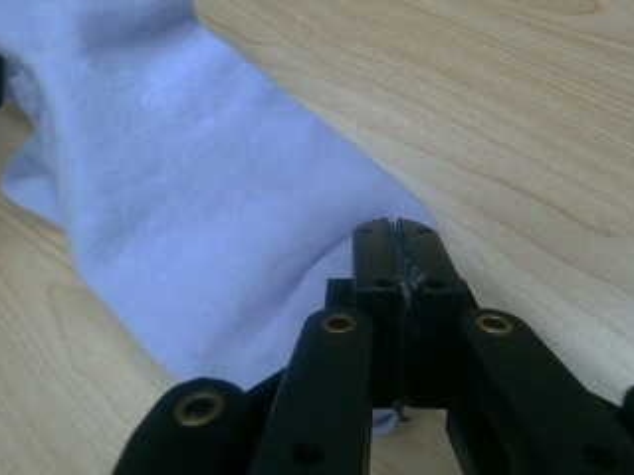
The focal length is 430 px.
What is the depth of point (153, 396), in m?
0.136
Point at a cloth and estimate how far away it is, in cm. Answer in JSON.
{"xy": [207, 192], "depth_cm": 13.7}
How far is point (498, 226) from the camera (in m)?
0.148
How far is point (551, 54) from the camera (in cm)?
17.5
